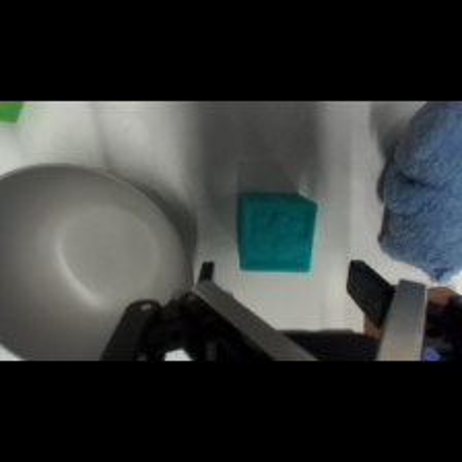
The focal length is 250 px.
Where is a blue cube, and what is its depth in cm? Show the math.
Position in the image: (277, 232)
Edges: (238, 233), (314, 233)
Size in pixels = 314 - 238 = 76 px
True size ≈ 5.8 cm
Distance from the camera = focal length · true size / size in pixels = 250 · 5.8 / 76 = 19.1 cm
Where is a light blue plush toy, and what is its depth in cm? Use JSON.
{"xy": [421, 192], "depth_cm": 19.6}
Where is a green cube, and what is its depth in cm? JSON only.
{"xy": [11, 112], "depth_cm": 19.9}
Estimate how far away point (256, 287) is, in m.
0.254
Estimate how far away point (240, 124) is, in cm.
21.2
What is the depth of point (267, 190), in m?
0.228
